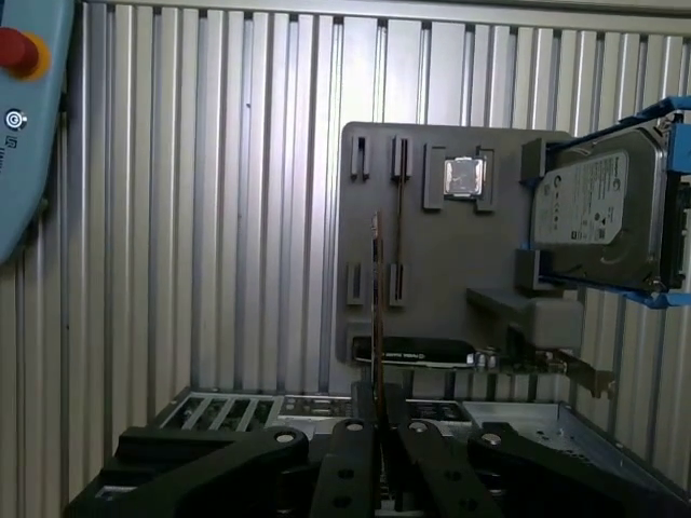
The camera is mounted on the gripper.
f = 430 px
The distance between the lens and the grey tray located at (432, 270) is 0.381 m.
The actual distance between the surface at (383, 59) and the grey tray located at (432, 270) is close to 0.192 m.
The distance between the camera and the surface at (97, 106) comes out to 0.374 m.
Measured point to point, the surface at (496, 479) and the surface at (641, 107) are 0.413 m apart.
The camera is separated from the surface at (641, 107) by 0.385 m.
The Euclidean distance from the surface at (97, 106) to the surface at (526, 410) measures 0.475 m.
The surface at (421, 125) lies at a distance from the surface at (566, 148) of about 0.118 m.
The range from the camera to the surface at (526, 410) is 0.392 m.
